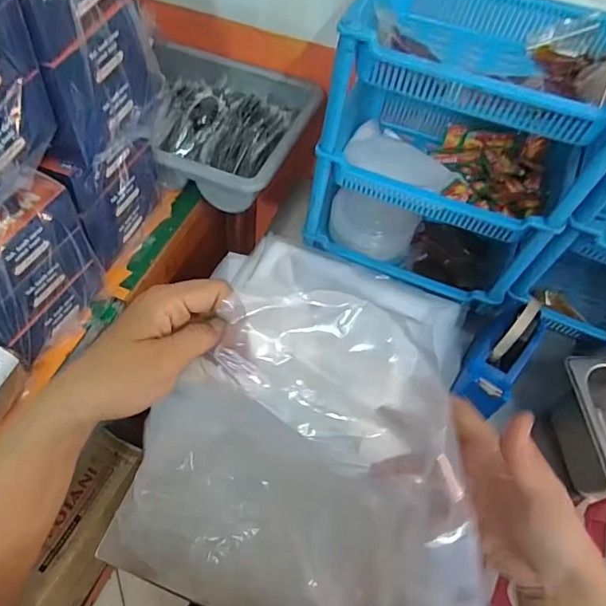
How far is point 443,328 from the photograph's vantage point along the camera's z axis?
2.243 ft

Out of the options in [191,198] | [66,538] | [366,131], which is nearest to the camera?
[366,131]

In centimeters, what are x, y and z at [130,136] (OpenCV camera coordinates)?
(-23.3, -21.2, 63.0)

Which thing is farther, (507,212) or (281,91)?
(281,91)

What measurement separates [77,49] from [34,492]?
0.453 meters

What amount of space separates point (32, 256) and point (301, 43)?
1.897ft

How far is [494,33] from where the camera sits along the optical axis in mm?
647

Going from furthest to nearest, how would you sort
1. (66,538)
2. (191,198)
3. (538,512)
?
(66,538) > (191,198) > (538,512)

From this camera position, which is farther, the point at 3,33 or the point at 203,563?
the point at 203,563

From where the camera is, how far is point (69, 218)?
0.570 metres

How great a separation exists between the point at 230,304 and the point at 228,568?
0.351 m

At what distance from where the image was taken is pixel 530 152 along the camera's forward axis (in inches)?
28.19

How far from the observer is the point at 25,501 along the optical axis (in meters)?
0.248

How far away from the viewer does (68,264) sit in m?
0.585

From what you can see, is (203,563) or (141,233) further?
(141,233)

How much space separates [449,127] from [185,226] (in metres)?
0.417

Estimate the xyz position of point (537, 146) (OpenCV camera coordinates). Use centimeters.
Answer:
(30.4, -19.7, 71.2)

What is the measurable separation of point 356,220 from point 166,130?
1.172ft

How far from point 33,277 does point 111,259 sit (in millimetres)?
161

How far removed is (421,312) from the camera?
0.681 meters

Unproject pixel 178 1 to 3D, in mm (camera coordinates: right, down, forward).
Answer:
(-221, -495, 859)

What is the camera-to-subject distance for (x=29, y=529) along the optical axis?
10.09 inches

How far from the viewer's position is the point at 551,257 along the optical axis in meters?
0.650
